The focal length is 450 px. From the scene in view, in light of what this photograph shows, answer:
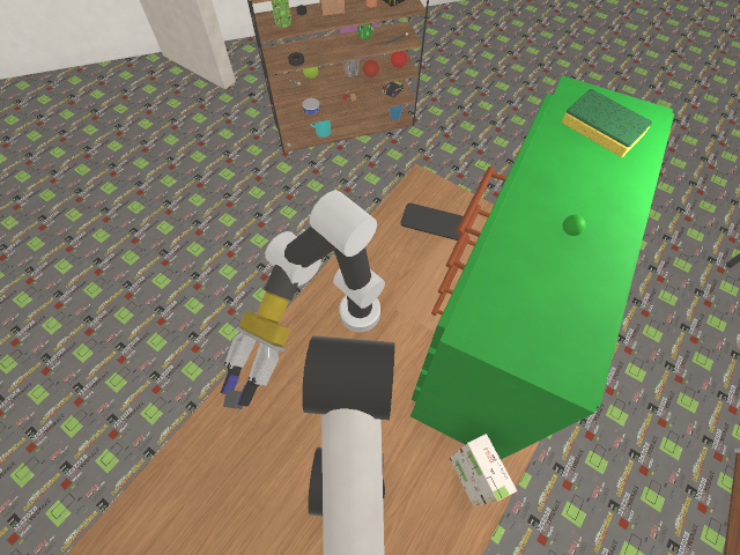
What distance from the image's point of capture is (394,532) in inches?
30.46

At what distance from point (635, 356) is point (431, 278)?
120.6 cm

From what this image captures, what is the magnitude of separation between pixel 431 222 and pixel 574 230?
0.533 metres

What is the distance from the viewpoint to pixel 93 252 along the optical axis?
6.478 ft

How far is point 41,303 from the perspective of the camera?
6.074 ft

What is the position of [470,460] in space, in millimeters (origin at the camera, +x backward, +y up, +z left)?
(-706, -290, -158)

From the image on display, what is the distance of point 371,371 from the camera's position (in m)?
0.495

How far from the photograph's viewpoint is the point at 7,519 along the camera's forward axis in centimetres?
146.8

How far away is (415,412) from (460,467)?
120mm

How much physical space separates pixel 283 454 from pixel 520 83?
2460 mm

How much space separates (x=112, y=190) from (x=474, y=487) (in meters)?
2.138

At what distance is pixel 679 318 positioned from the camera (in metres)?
1.838

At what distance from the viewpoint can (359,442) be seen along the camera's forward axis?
49.8 cm

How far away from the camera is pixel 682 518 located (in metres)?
1.483

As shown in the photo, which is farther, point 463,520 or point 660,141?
point 463,520

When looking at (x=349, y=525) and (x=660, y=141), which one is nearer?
(x=349, y=525)

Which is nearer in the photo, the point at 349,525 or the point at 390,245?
the point at 349,525

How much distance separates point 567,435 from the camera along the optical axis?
5.282 feet

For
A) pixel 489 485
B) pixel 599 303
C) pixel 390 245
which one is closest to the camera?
pixel 599 303

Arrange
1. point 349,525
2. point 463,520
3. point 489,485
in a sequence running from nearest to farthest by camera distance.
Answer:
point 349,525
point 489,485
point 463,520

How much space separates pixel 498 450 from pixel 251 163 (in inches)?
74.53

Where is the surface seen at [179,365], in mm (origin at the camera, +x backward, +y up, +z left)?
(-1725, -342, 736)

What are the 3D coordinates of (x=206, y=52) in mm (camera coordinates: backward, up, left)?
(-2344, 1182, 860)
